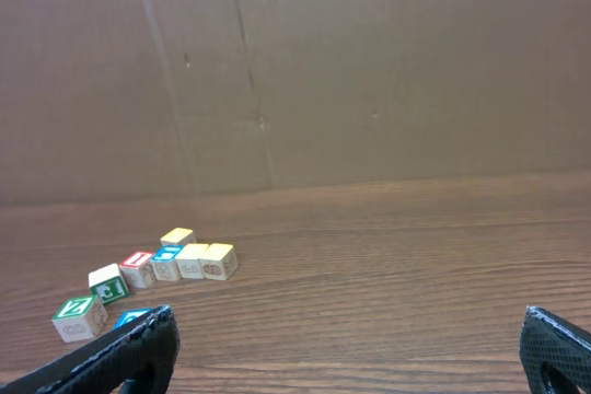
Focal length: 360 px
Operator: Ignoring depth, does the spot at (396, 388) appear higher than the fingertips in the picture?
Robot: No.
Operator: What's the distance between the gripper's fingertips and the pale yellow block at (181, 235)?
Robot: 423 mm.
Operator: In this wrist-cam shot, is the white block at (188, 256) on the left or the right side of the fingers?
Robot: Left.
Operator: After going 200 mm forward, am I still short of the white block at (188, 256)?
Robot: Yes.
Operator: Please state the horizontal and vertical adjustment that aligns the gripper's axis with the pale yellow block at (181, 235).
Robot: Left: 217 mm, down: 166 mm.
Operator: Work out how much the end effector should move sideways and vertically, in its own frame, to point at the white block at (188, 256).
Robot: Left: 187 mm, down: 165 mm.
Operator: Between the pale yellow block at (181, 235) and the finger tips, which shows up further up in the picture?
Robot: The pale yellow block at (181, 235).
